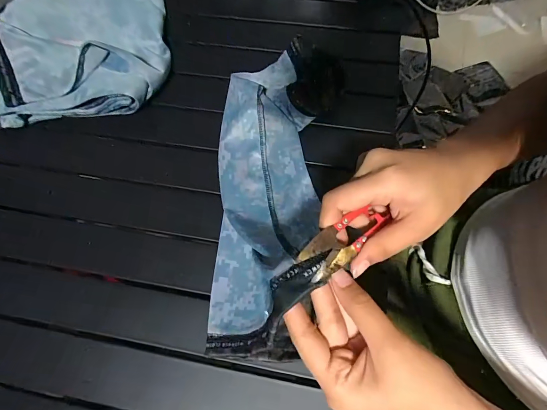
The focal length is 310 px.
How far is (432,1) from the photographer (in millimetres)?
1022

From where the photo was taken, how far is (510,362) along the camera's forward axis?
29.0 cm

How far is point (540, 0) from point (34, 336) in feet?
5.216

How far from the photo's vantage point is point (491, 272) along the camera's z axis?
301 millimetres

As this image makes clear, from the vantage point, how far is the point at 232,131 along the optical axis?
0.367m

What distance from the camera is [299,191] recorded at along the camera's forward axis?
344 mm

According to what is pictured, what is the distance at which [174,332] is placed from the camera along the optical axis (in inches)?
12.64

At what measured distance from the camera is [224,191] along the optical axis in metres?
0.345

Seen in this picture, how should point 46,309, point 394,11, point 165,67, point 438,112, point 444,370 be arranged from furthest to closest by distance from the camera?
1. point 438,112
2. point 394,11
3. point 165,67
4. point 46,309
5. point 444,370

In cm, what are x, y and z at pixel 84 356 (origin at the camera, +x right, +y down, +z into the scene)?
(-19.1, 15.4, 31.5)

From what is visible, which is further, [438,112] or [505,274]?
[438,112]

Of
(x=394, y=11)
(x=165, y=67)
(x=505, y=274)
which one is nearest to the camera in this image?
(x=505, y=274)

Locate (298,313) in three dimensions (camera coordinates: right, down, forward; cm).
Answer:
(1.6, 6.8, 19.6)

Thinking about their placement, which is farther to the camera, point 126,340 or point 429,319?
point 429,319

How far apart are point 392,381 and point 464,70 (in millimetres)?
1067

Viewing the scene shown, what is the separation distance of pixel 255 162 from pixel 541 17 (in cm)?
125.9

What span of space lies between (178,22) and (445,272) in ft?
1.703

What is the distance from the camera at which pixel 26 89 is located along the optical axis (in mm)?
394

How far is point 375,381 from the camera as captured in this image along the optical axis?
0.578 ft

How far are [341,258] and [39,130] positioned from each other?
17.08 inches

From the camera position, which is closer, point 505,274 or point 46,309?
point 505,274

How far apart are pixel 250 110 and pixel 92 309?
278 mm

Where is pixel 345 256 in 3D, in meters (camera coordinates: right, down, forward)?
(0.049, 0.035, 0.210)
